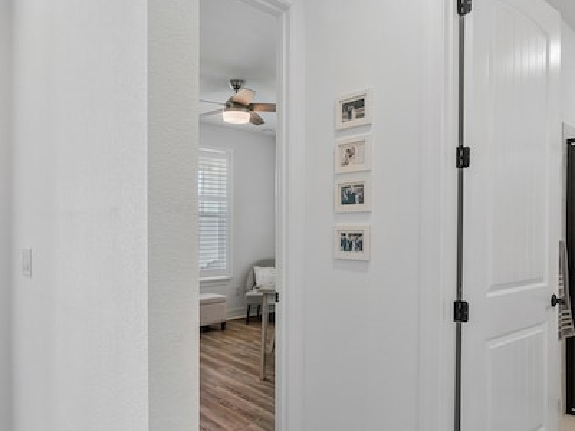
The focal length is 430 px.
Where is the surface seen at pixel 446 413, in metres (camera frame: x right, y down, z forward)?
(0.63, 0.78, 1.64)

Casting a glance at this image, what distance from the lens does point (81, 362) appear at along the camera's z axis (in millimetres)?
1241

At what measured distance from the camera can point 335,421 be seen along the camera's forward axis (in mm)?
2026

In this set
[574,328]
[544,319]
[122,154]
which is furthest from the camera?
[574,328]

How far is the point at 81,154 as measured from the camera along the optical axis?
1.27 meters

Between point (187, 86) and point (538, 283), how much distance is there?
188 cm

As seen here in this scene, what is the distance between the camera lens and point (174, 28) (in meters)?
0.91

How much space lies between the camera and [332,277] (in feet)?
6.82

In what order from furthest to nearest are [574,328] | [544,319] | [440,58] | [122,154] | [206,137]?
[206,137] > [574,328] > [544,319] > [440,58] > [122,154]

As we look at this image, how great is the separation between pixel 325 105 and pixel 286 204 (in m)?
0.53

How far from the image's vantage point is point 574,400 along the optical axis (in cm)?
296

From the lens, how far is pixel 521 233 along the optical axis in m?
1.90

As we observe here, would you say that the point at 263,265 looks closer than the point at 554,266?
No

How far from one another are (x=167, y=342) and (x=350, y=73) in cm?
158

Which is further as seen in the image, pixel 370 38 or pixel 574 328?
pixel 574 328

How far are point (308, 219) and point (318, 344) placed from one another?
641 mm

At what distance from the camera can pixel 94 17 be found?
1.17m

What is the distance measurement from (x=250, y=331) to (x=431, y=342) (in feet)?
13.4

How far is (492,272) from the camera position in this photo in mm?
1753

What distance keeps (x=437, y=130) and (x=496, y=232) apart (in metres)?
0.51

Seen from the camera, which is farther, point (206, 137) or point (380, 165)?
point (206, 137)

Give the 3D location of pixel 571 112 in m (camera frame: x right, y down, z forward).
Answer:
(2.04, -0.73, 3.06)

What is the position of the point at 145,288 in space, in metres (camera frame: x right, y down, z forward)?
(-0.29, 0.15, 0.87)
